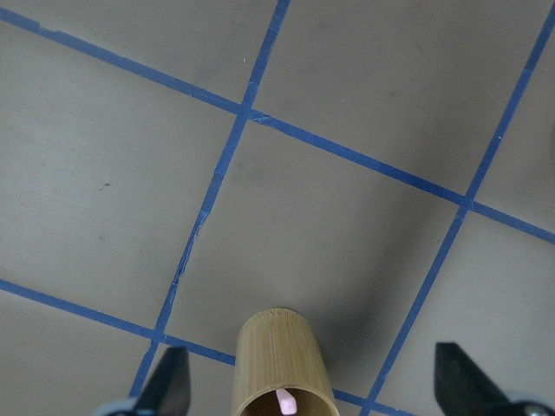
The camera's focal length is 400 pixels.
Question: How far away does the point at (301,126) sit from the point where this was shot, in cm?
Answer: about 37.7 centimetres

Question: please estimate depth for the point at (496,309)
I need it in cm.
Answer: about 42.5 centimetres

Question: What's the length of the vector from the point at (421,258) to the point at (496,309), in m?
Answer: about 0.103 metres

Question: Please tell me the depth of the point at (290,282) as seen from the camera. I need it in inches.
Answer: about 15.9 inches

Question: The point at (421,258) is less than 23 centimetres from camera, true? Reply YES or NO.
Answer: NO

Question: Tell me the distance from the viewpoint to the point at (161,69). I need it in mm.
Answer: about 360 millimetres

